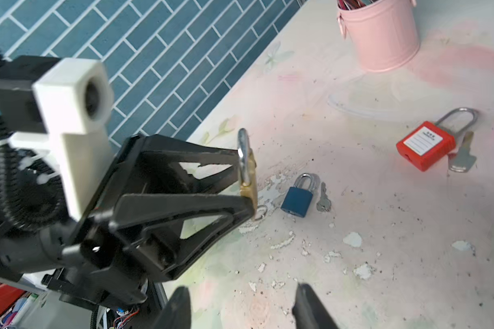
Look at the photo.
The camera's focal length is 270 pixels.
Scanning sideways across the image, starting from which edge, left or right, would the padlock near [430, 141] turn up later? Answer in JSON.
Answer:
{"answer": "left"}
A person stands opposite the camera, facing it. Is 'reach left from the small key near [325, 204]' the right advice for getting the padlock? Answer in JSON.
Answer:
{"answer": "yes"}
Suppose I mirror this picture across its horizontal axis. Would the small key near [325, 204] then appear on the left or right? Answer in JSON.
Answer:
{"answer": "right"}
